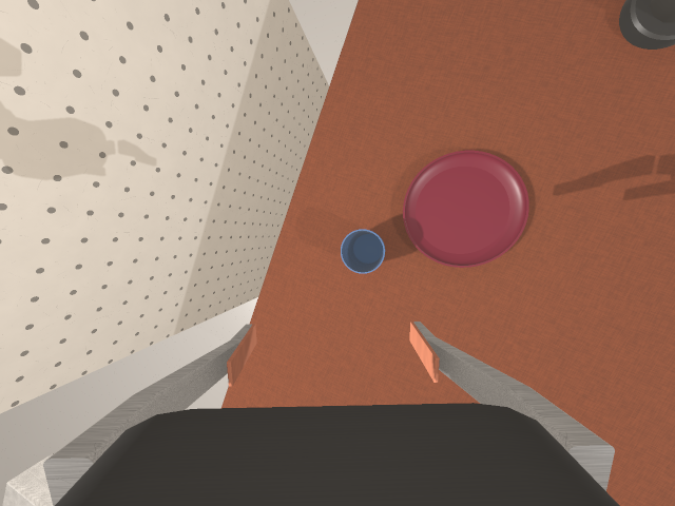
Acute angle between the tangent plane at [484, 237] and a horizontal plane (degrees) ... 0
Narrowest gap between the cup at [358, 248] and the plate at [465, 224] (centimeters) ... 4.0
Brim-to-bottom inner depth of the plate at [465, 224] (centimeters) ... 1.2
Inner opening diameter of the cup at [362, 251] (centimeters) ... 6.0
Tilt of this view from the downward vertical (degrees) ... 14
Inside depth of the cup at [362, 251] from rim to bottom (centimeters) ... 7.1
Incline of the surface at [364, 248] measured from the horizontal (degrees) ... 0
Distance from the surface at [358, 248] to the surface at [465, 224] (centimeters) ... 17.4
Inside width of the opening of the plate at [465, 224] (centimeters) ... 17.0
